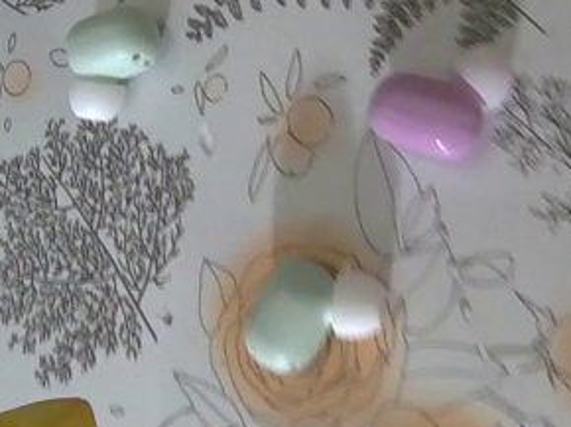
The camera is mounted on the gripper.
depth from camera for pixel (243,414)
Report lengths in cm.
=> Its depth is about 16.3 centimetres.
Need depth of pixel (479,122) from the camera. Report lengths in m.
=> Roughly 0.139 metres from the viewpoint.
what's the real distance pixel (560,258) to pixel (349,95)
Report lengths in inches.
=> Just about 2.1 inches.
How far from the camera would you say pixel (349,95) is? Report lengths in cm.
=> Somewhere near 15.7 centimetres.
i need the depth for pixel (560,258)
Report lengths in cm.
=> Around 13.6 centimetres.
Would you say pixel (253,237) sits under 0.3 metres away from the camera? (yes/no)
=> yes
